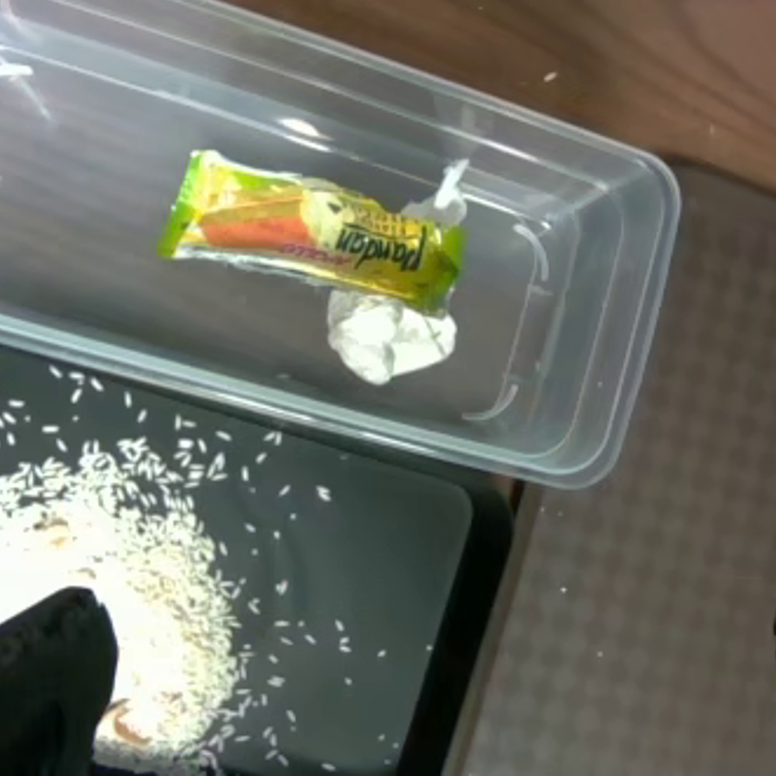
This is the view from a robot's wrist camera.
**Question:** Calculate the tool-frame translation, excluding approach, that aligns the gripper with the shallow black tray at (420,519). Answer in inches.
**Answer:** left 0.3, down 6.5

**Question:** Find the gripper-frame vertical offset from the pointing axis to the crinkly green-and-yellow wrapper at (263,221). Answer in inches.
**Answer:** down 0.9

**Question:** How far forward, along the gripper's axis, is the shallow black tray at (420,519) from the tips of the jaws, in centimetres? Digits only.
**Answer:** 23.1

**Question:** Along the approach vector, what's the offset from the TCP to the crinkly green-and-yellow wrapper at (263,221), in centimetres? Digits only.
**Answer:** 25.7

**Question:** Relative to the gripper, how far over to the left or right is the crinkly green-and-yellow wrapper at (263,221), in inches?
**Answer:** left 3.0

